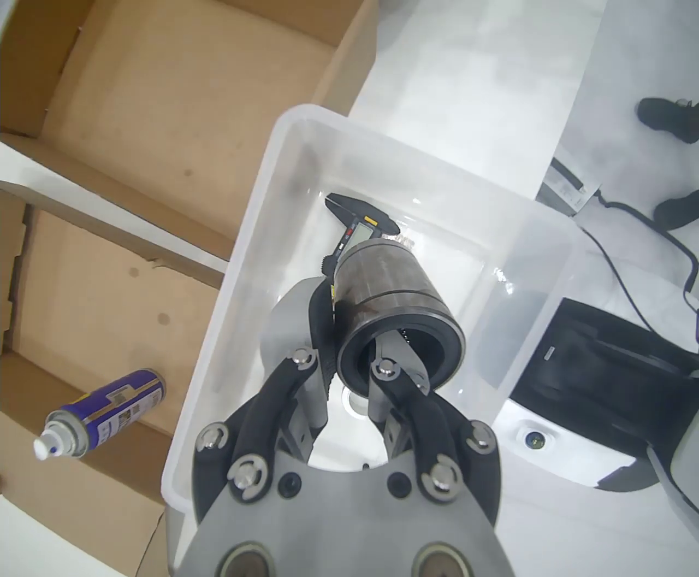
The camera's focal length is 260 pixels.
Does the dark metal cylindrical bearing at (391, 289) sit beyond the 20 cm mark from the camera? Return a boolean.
False
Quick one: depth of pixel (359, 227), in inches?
About 9.2 in.
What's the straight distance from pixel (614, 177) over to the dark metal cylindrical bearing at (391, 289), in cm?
Straight line: 123.4 cm.
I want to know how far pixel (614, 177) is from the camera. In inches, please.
Roughly 32.5 in from the viewpoint.
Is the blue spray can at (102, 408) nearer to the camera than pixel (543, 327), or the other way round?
That would be pixel (543, 327).
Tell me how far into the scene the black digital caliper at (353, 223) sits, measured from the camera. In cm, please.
About 23.2 cm.
